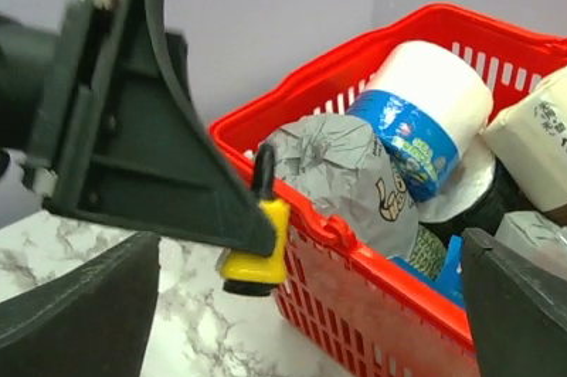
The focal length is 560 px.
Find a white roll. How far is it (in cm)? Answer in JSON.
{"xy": [427, 104], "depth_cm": 46.3}
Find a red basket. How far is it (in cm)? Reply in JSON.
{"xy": [399, 335], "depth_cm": 38.9}
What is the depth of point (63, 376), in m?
0.096
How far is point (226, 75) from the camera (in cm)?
82.9
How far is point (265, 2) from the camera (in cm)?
80.8
